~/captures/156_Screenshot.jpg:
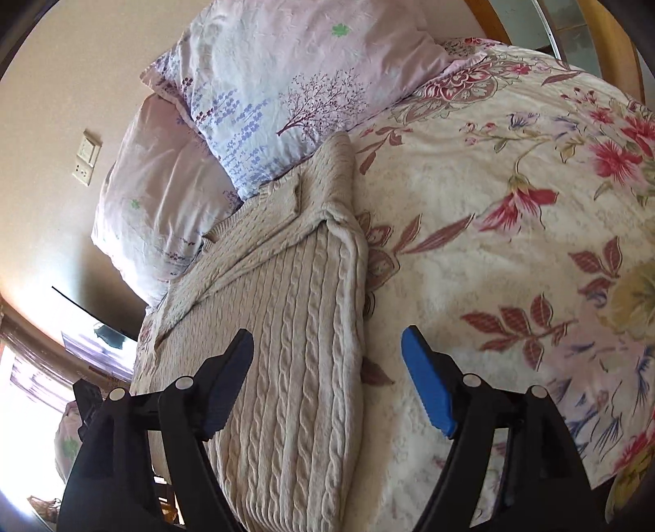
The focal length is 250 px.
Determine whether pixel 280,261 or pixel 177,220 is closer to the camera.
pixel 280,261

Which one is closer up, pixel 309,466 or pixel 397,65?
pixel 309,466

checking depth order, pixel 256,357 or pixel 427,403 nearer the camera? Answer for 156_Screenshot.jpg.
pixel 427,403

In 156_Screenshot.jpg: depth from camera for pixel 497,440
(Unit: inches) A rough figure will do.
approx. 3 in

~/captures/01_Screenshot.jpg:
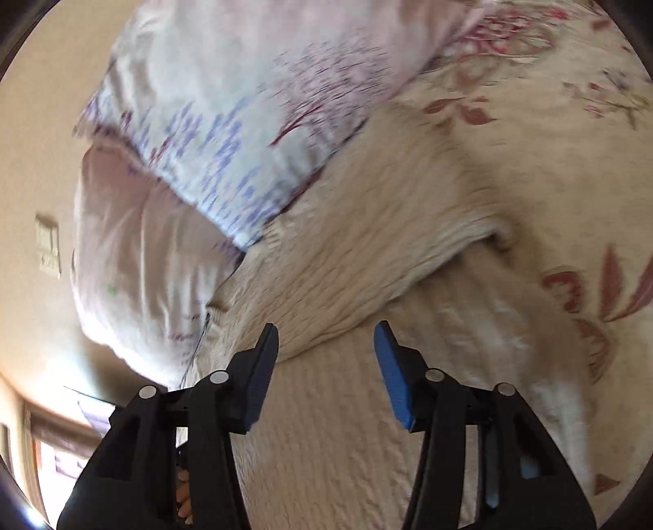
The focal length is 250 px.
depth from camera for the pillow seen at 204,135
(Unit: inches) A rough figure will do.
approx. 9 in

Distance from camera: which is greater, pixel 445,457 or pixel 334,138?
pixel 334,138

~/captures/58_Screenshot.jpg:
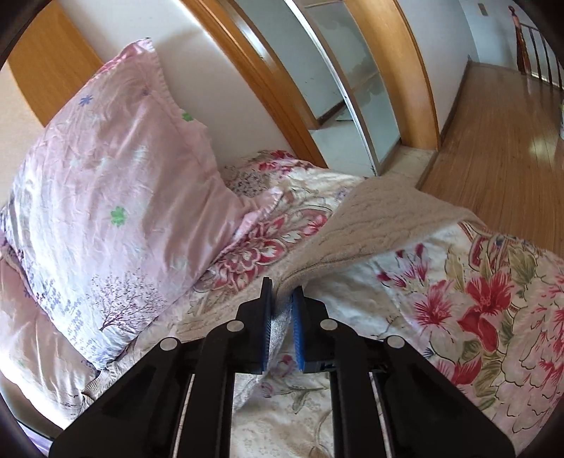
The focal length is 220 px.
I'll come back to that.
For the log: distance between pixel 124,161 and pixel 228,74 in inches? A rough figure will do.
approx. 11 in

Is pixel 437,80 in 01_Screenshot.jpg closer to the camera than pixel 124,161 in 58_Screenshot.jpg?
yes

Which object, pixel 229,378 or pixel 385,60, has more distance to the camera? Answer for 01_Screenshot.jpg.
pixel 385,60

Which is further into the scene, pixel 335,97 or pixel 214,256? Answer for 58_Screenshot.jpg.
pixel 335,97

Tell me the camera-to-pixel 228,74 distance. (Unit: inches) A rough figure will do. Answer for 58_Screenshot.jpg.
approx. 14 in

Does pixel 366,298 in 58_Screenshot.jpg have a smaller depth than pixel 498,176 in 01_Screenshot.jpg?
no

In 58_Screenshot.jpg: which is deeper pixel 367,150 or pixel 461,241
pixel 367,150

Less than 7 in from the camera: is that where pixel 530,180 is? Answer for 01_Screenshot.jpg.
yes

